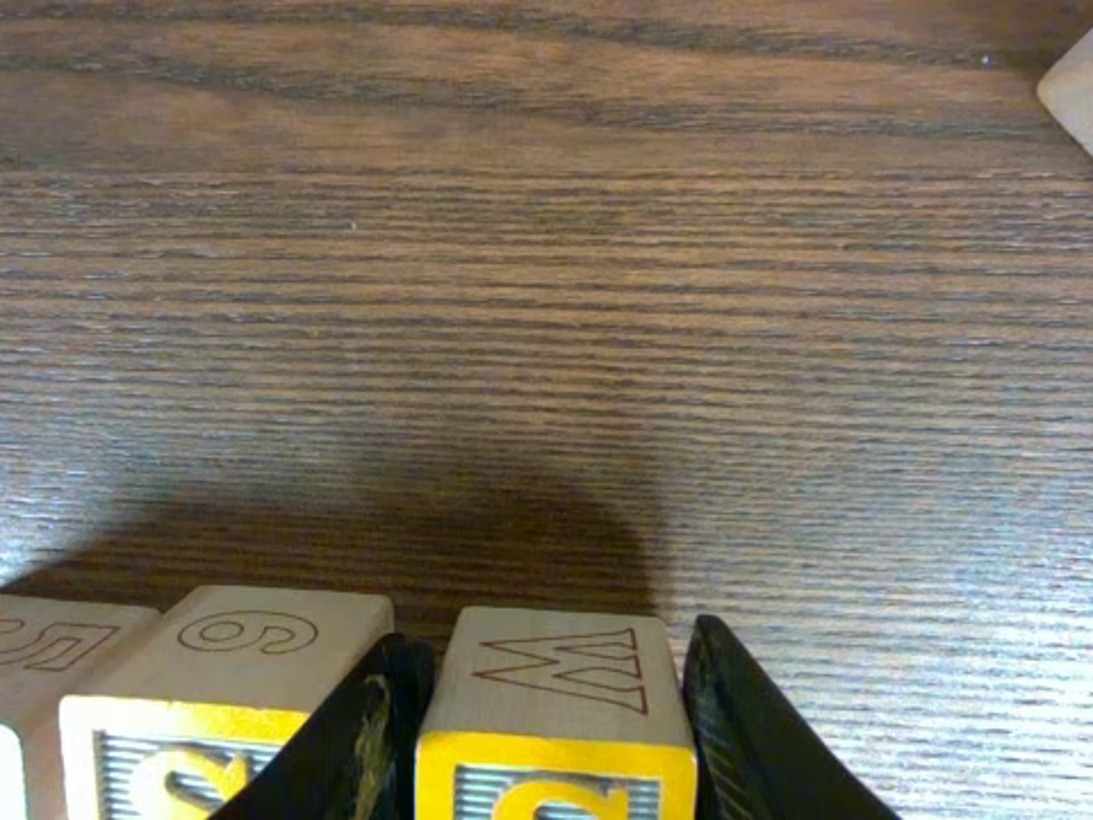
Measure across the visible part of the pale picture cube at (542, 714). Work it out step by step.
Actual size ≈ 2.8 cm
Edges: (429, 714), (684, 714)
Apparent size = 684 − 429 = 255 px
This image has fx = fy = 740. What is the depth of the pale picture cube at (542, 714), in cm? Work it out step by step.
Depth = focal length × actual size ÷ apparent size = 740 × 2.8 ÷ 255 = 8.1 cm
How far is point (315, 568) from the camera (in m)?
0.110
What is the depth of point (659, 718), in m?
0.080
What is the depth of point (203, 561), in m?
0.111
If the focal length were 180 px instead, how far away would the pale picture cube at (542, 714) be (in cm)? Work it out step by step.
Depth = focal length × actual size ÷ apparent size = 180 × 2.8 ÷ 255 = 2.0 cm
